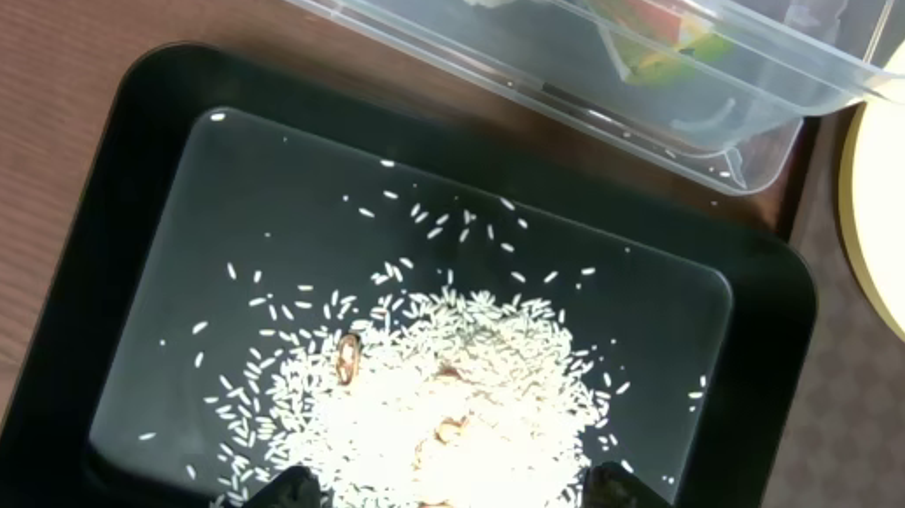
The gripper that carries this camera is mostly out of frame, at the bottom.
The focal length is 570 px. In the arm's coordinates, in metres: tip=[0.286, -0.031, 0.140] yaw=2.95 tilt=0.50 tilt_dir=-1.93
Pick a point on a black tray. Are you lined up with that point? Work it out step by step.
Black tray: at (238, 155)
Spot straight below the gripper: (411, 387)
Error right in the image ≈ -0.074 m
Error up in the image ≈ 0.097 m
Image right, in the arm's axes = (cos(yaw), sin(yaw)) = (cos(2.95), sin(2.95)) = (-0.982, 0.190)
Image up, in the arm's axes = (-sin(yaw), cos(yaw)) = (-0.190, -0.982)
Move = error right · image right + error up · image up = -0.074 · (-0.982, 0.190) + 0.097 · (-0.190, -0.982) = (0.054, -0.109) m
New position = tip + move = (0.286, -0.031) + (0.054, -0.109) = (0.340, -0.140) m
Distance to move = √(0.054² + (-0.109)²) = 0.122 m
Lined up (within 0.02 m)? 0.122 ≥ 0.02, so no
